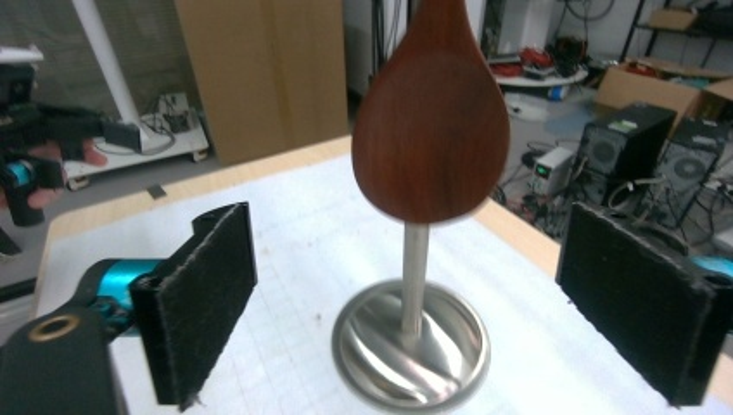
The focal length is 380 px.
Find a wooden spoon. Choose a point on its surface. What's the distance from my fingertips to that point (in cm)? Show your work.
Where the fingertips would meet: pixel (395, 229), depth ≈ 11.2 cm
Wooden spoon: pixel (431, 128), depth ≈ 16.3 cm
Ahead = object depth - fingertip depth = 16.3 - 11.2 = 5.1 cm
Right of the fingertips ≈ 2.0 cm
Down from the fingertips ≈ -4.0 cm
Total distance = sqrt(ahead^2 + right^2 + down^2) = sqrt(5.1^2 + 2.0^2 + (-4.0)^2) = 6.8 cm
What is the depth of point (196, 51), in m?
1.700
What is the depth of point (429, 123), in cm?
16.2
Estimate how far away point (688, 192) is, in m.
1.366
